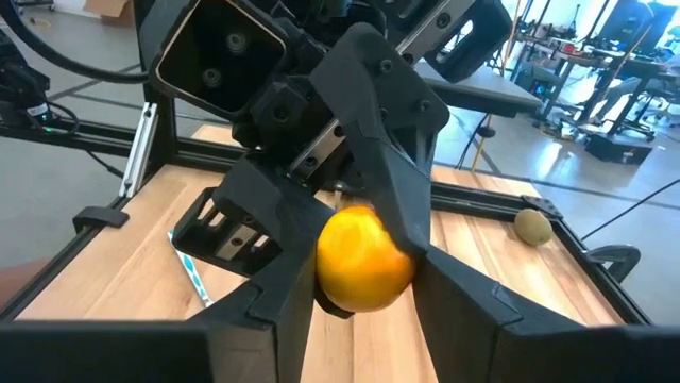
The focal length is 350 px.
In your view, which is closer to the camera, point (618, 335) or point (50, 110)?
point (618, 335)

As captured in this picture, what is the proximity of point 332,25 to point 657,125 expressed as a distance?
5456 mm

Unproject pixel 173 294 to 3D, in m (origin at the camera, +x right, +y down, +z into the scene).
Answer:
(-0.185, 0.113, 0.387)

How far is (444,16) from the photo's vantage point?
14.2 cm

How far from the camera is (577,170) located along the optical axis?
10.748ft

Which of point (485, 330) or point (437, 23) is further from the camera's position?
point (437, 23)

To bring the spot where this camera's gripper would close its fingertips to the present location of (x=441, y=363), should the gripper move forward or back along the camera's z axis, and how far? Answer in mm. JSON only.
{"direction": "back", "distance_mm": 27}

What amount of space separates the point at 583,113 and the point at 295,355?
479.1cm

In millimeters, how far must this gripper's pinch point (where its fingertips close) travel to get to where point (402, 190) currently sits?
22

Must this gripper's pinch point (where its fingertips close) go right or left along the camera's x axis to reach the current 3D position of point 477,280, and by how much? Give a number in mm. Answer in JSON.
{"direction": "right", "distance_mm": 20}

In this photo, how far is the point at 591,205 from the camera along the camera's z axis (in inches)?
106.49

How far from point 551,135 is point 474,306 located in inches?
187.82

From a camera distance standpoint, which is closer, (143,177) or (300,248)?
(300,248)

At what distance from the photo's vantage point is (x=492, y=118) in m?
1.200

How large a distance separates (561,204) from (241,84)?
10.025 feet

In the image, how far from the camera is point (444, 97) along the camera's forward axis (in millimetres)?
904

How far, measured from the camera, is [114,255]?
418 mm

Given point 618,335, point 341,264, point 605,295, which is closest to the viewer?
point 618,335

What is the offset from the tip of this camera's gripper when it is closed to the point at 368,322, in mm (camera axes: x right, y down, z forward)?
(26, 132, 292)

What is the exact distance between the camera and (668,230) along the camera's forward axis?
2.579 meters

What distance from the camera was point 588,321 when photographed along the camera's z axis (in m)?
0.466

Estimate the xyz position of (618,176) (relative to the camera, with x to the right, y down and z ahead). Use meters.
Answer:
(2.749, -0.175, 3.321)

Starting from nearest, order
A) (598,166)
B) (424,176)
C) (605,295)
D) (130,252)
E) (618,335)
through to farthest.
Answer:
(618,335), (424,176), (130,252), (605,295), (598,166)

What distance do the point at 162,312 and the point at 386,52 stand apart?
361mm

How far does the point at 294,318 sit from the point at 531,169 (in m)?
3.500

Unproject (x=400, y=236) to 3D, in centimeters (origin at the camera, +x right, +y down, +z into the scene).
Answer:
(1.7, 1.2, 9.4)

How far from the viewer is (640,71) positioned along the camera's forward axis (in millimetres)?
3558
